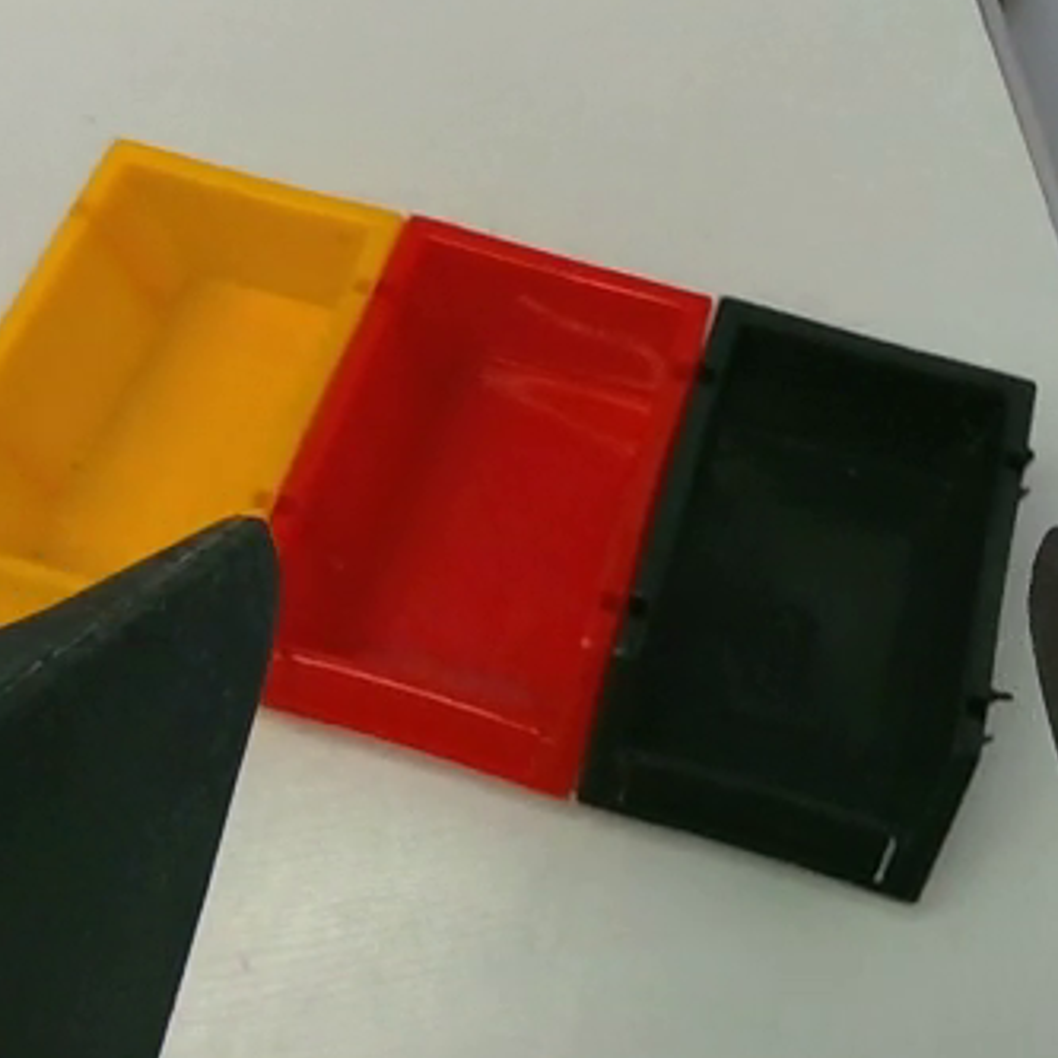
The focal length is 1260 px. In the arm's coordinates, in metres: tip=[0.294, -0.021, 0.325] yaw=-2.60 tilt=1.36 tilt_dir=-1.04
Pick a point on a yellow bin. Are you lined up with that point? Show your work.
Yellow bin: pixel (141, 395)
Where the gripper would land if it went straight down: (620, 890)
Offset right in the picture ≈ -0.199 m
Offset up in the picture ≈ 0.186 m
Picture right, in the arm's axes = (cos(yaw), sin(yaw)) = (cos(-2.60), sin(-2.60)) = (-0.857, -0.516)
Picture up, in the arm's axes = (-sin(yaw), cos(yaw)) = (0.516, -0.857)
Move = offset right × picture right + offset up × picture up = -0.199 × (-0.857, -0.516) + 0.186 × (0.516, -0.857) = (0.267, -0.057) m
Goal = tip + move = (0.294, -0.021) + (0.267, -0.057) = (0.561, -0.078) m
Distance to move = √(0.267² + (-0.057)²) = 0.273 m
Lined up (within 0.02 m)? 0.273 ≥ 0.02, so no
